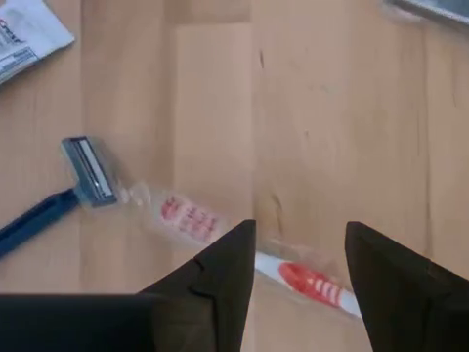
**Which appears later when sweeping across the photo from right to left, the white-blue toothpaste tube seen at 20,33 or the blue razor seen at 94,192?**
the white-blue toothpaste tube

**Which sideways error, left or right from the camera's view, does the white-blue toothpaste tube seen at 20,33 have when the gripper is the reference?**
left

**Were the photo printed and hung upside down on a wall, which of the blue razor seen at 94,192 or the white-blue toothpaste tube seen at 20,33 would be seen nearer the floor?**
the white-blue toothpaste tube

